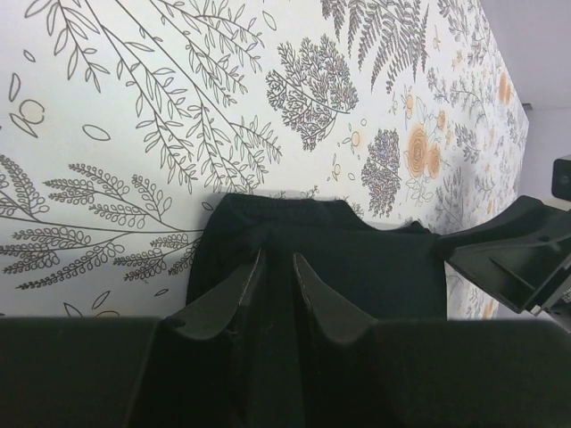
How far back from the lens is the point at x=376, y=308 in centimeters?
24.7cm
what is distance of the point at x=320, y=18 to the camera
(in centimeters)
17.3cm
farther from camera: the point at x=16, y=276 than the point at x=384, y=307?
no
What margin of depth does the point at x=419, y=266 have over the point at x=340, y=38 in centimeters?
11.2cm
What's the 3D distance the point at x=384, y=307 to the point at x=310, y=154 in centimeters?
14.0cm
